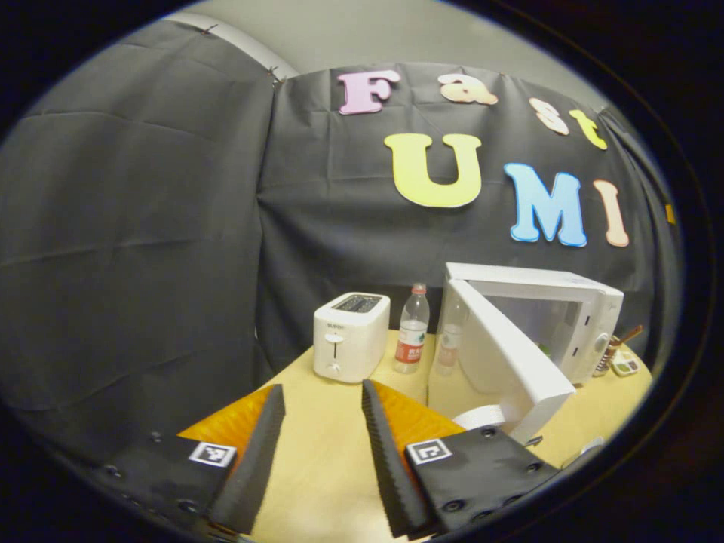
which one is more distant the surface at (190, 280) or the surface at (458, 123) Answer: the surface at (458, 123)
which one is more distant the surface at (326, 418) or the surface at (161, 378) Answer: the surface at (161, 378)
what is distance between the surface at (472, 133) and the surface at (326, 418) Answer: 42.0 inches
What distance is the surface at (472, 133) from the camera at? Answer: 27.7 inches
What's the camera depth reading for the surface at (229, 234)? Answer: 27.2 inches
